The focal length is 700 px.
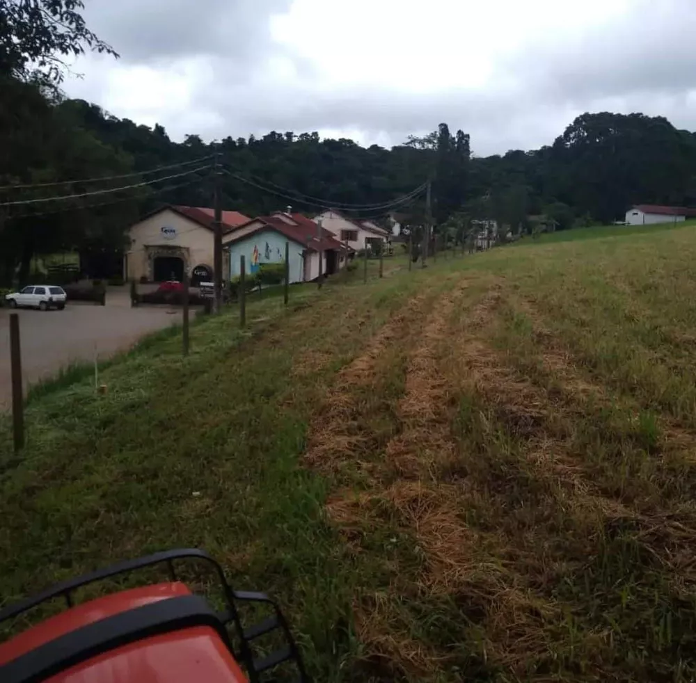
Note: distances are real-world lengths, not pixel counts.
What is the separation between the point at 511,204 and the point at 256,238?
25.3 m

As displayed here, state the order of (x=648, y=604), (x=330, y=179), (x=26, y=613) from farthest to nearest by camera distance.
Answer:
(x=330, y=179), (x=26, y=613), (x=648, y=604)

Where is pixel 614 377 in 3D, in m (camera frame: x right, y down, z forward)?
(2.01, 0.27, 5.27)

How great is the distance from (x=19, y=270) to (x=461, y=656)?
4377 cm

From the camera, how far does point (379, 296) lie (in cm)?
1370

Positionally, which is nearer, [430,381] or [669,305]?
[430,381]

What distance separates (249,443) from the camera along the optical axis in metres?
5.38

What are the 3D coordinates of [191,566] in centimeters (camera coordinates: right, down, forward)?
(-84, 121, 374)

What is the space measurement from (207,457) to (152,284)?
41.1 m

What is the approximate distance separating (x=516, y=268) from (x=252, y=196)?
47471 millimetres

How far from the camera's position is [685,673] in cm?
251

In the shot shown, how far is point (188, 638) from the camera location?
175 cm

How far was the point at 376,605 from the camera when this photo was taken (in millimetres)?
3096

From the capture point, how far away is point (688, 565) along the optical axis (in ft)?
9.74

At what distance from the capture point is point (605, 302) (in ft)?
29.1

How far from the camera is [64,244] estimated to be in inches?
1582

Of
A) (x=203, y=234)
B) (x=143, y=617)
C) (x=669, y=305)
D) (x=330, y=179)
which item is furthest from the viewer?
(x=330, y=179)

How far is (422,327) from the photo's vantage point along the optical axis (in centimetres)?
905

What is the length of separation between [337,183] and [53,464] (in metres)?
60.5

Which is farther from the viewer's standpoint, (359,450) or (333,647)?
(359,450)

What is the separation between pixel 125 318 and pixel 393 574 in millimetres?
25706

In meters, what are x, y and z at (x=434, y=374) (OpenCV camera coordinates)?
(0.77, 0.29, 6.18)

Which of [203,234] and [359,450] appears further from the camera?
[203,234]
